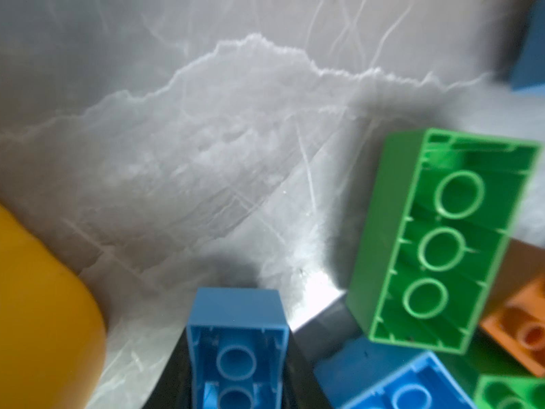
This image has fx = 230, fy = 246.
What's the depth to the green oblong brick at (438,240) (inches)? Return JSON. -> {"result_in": 3}
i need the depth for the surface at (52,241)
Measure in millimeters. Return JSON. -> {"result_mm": 85}
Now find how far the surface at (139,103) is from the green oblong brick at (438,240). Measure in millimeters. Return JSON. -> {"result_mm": 113}
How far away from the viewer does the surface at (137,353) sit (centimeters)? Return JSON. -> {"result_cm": 10}
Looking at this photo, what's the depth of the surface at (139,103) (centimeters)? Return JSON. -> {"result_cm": 8}
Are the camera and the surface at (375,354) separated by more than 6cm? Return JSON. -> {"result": true}
